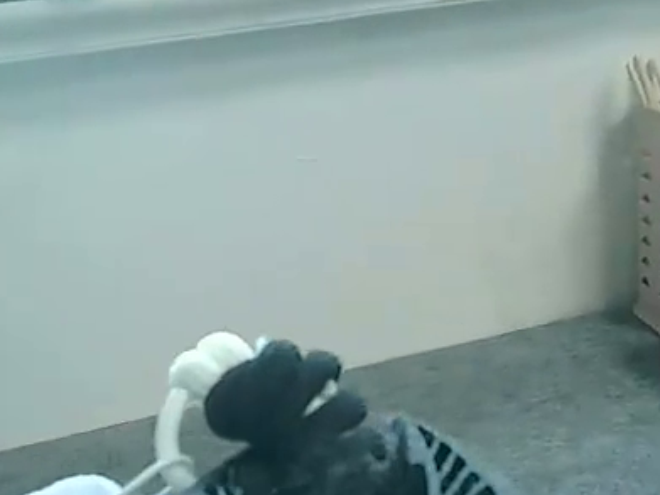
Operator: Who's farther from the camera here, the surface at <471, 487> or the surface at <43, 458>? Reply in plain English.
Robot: It's the surface at <43, 458>.
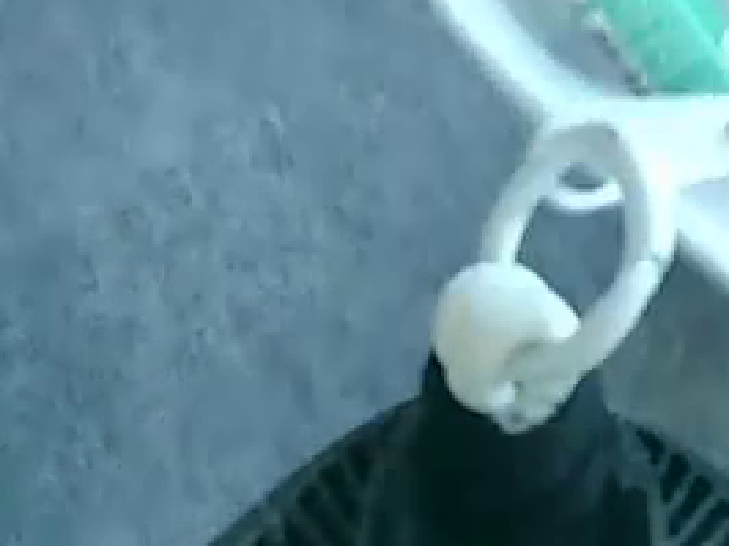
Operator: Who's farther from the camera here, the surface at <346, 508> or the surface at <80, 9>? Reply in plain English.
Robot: It's the surface at <80, 9>.
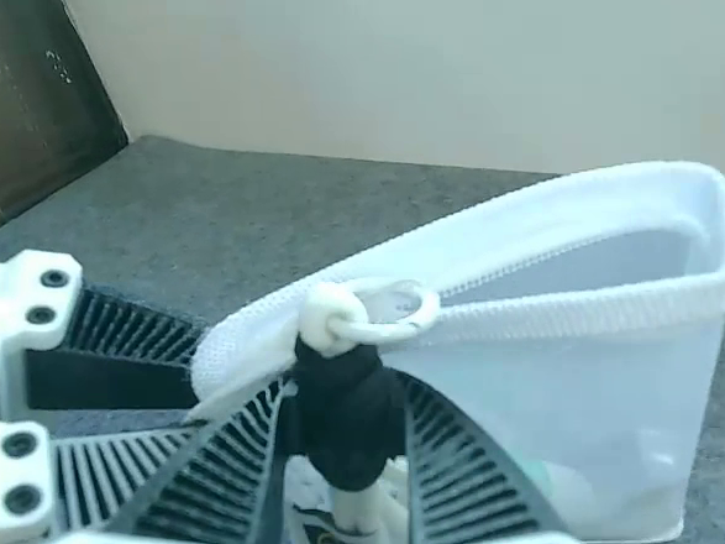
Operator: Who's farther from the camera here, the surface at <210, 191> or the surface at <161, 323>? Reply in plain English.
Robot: It's the surface at <210, 191>.
